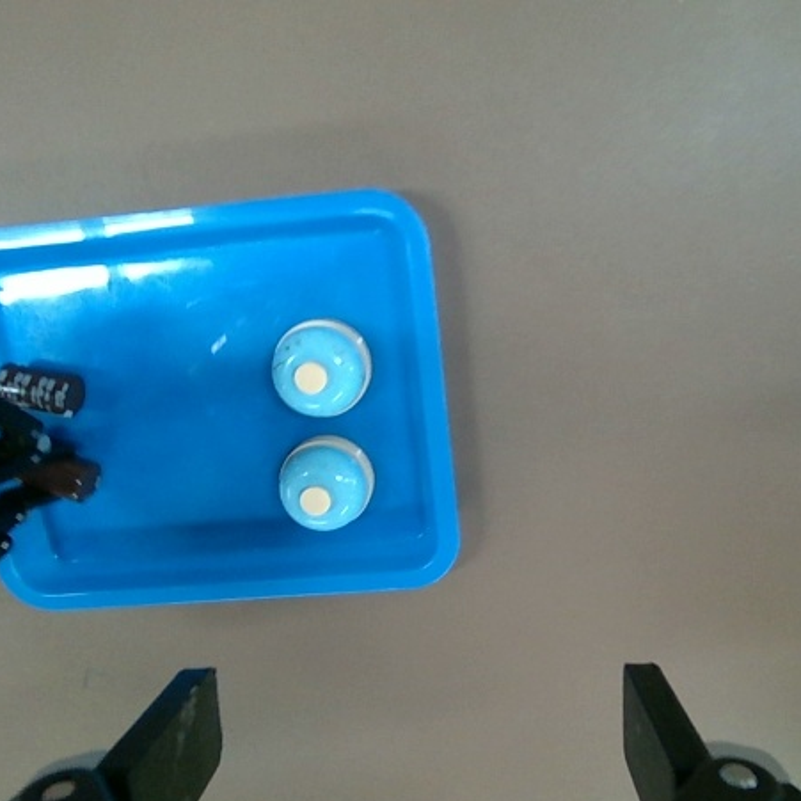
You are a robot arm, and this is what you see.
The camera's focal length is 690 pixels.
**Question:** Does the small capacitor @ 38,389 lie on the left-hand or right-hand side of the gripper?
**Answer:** left

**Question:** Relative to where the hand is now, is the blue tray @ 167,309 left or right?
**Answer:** left

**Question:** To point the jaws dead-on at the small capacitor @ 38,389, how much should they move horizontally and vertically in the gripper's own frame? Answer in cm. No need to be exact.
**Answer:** left: 27 cm and up: 5 cm

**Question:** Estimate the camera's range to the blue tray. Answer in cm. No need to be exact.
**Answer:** 46 cm

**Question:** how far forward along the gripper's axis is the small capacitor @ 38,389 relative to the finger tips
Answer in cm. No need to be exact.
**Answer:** 29 cm

